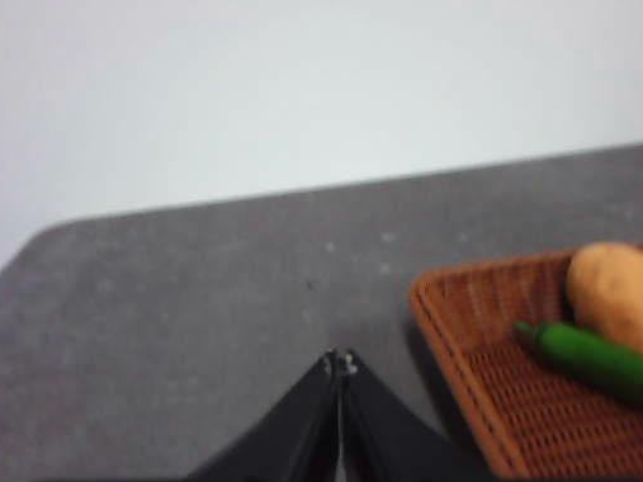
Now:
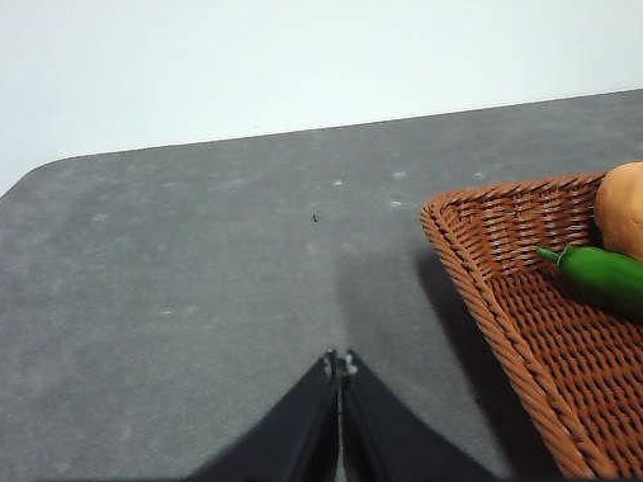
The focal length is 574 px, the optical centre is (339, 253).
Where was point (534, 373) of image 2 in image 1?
[508, 458]
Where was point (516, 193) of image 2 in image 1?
[495, 270]
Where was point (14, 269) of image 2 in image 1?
[25, 340]
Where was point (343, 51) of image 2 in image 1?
[333, 118]
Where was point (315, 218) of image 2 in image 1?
[309, 285]
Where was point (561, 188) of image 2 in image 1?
[535, 265]
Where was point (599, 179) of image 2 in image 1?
[569, 257]
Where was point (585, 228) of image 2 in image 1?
[558, 304]
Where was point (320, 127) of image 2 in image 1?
[312, 187]
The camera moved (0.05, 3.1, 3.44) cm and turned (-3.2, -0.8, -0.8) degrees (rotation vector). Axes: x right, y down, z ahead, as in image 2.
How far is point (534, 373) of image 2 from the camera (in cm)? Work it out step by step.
Same point in image 1: (508, 458)
Lens distortion: small
With the camera's turn undone = (508, 458) rotated by (3.2, 0.8, 0.8) degrees = (511, 426)
Shift in y = 426 − 373 = 53 px
Pixels from centre = 426 − 253 = 173 px
Depth = (focal length × move down − pixels from centre × move ahead) / shift = (574 × 3.1 − 173 × 3.44) / 53 = (1779.4 − 595.12) / 53 = 1184.28 / 53 = 22.3 cm
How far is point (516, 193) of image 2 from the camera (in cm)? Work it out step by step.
Same point in image 1: (495, 270)
Lens distortion: small
With the camera's turn undone = (495, 270) rotated by (3.2, 0.8, 0.8) degrees = (504, 240)
Shift in y = 240 − 193 = 47 px
Pixels from centre = 240 − 253 = -13 px
Depth = (focal length × move down − pixels from centre × move ahead) / shift = (574 × 3.1 − (-13) × 3.44) / 47 = (1779.4 − (-44.72)) / 47 = 1824.12 / 47 = 38.8 cm
